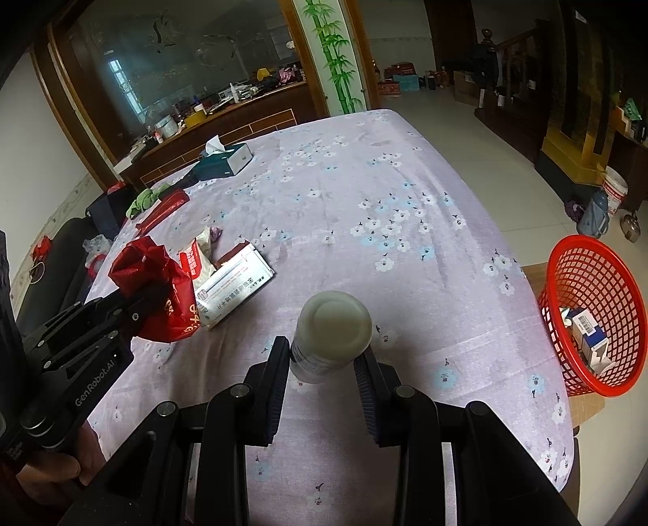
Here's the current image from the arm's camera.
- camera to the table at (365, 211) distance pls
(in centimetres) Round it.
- 34 cm
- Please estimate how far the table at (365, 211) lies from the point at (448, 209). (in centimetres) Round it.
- 12 cm
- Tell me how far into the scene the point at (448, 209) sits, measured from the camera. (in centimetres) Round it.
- 29 cm
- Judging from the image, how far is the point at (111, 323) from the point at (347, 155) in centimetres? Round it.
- 48 cm
